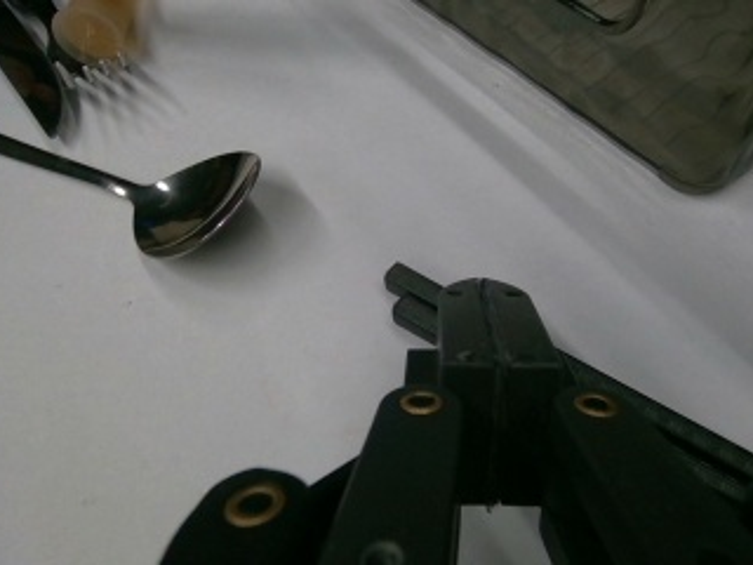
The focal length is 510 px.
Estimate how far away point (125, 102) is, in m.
0.176
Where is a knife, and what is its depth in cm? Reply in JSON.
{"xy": [17, 52], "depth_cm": 18.9}
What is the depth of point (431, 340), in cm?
10.2
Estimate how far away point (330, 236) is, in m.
0.138
